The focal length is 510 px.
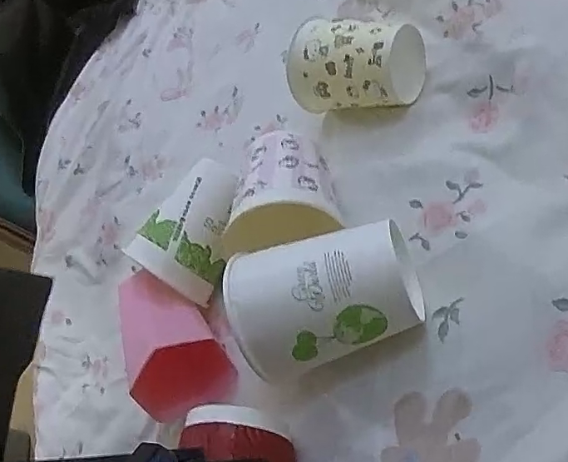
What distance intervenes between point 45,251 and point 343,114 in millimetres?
390

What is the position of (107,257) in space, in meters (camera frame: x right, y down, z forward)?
(-0.171, 0.021, 0.476)

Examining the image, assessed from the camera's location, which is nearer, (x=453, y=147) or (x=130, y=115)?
(x=453, y=147)

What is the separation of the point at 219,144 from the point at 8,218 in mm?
388

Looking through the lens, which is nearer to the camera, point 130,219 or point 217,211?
point 217,211

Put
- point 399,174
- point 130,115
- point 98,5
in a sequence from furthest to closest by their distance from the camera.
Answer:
point 98,5 > point 130,115 > point 399,174

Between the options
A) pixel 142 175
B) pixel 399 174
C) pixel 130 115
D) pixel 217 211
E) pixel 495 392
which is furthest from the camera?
pixel 130 115

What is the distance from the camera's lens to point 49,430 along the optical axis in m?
0.413

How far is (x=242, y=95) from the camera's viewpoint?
0.449m

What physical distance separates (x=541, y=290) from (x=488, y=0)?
0.198 metres

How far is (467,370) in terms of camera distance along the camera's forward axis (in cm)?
21.5

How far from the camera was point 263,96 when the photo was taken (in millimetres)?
428

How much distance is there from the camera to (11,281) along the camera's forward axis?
0.542 feet

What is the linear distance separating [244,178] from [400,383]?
138 millimetres

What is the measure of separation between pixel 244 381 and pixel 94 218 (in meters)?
0.298

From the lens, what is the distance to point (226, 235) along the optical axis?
0.879 feet

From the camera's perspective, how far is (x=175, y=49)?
0.578m

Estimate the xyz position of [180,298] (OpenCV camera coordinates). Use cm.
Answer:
(-6.7, 4.1, 31.9)

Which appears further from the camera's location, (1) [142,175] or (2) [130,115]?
(2) [130,115]

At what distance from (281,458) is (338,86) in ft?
0.711

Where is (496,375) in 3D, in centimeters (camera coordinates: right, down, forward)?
(9.2, 6.2, 20.5)

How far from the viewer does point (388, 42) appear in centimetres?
28.4

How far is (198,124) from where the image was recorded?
473 mm
